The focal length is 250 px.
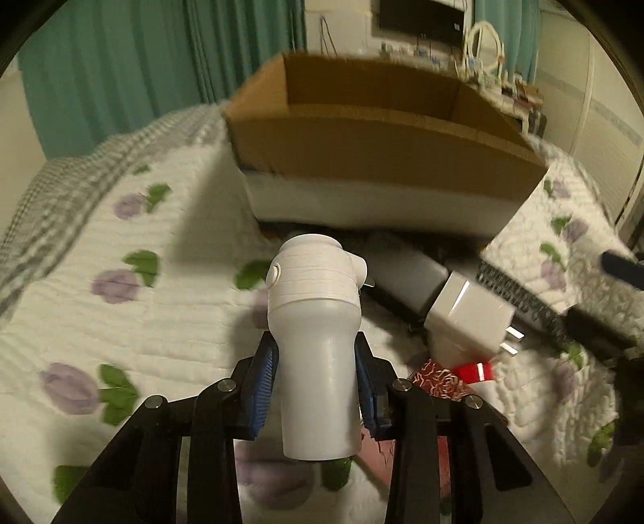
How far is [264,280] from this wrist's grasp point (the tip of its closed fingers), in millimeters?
65

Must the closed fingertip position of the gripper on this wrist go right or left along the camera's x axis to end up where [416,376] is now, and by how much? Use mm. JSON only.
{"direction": "right", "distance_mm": 59}

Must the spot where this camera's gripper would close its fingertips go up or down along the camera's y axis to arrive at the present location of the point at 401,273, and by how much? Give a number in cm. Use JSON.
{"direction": "up", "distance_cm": 3.7}

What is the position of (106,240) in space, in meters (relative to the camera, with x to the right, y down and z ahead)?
(-0.197, -0.034, 0.174)

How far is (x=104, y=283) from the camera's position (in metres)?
0.146

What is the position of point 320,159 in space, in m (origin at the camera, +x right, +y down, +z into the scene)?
(0.004, -0.065, 0.128)

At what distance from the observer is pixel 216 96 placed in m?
1.596

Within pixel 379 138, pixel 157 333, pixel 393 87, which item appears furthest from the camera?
pixel 393 87

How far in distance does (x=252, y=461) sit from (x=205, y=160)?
0.939 ft

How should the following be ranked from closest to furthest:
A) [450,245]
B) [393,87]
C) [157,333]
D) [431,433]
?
[431,433] < [157,333] < [450,245] < [393,87]

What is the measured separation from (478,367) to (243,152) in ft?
0.623

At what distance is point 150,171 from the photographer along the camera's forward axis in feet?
0.768

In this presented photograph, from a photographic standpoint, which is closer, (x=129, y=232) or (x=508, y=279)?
(x=508, y=279)

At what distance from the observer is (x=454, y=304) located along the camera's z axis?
13.5cm

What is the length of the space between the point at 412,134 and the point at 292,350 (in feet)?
0.395

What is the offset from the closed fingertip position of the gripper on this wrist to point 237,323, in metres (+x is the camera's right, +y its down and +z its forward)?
(-0.048, -0.004, 0.024)

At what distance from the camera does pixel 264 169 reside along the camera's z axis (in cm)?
13.6

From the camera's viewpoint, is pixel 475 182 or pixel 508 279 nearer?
pixel 475 182

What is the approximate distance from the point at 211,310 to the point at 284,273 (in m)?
0.083

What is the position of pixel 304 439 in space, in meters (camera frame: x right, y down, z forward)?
(-0.003, 0.059, 0.076)

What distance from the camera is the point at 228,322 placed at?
0.154m

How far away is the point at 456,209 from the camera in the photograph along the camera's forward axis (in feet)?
0.497

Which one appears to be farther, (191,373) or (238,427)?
(191,373)

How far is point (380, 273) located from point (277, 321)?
9.0cm

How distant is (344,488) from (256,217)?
7.53 inches

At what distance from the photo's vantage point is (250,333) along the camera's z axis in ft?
0.494

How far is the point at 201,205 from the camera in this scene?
21.2 centimetres
